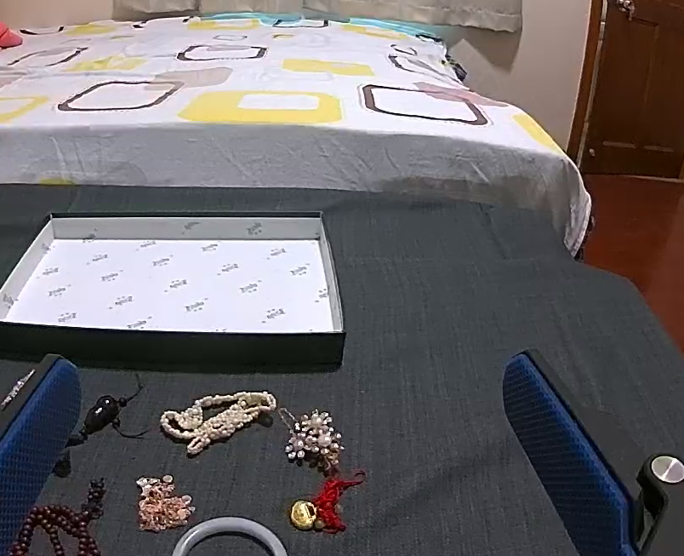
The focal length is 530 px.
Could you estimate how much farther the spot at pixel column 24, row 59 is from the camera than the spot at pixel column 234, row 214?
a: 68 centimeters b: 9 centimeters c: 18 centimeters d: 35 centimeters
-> a
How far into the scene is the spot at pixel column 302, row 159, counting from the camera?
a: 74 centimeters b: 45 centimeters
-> a
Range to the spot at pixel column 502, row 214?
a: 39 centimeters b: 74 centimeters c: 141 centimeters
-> b
